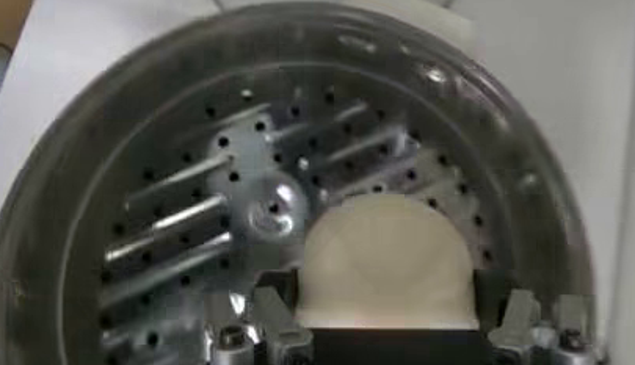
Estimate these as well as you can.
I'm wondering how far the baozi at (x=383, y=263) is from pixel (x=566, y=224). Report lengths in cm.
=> around 12.2 centimetres
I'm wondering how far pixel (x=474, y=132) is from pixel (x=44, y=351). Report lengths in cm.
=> around 27.0 centimetres
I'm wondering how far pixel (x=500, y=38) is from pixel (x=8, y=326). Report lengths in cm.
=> around 48.2 centimetres
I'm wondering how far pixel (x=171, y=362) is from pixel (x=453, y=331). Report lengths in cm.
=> around 20.5 centimetres
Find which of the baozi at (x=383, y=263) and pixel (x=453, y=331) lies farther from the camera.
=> the baozi at (x=383, y=263)
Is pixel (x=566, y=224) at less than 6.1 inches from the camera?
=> no
